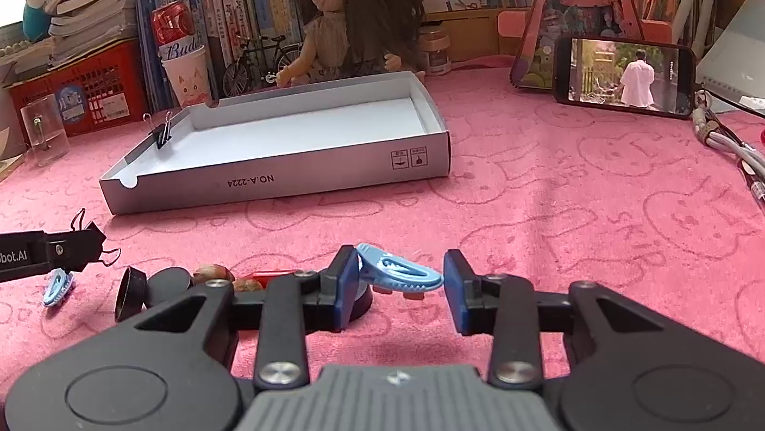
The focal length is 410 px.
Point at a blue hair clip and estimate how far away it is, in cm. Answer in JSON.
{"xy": [391, 272], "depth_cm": 12.5}
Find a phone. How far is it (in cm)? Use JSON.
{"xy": [626, 76], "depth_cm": 38.4}
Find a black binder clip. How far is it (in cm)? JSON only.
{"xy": [161, 133], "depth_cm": 39.5}
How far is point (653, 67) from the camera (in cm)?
36.7
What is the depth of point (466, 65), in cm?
62.4
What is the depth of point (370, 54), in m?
0.538
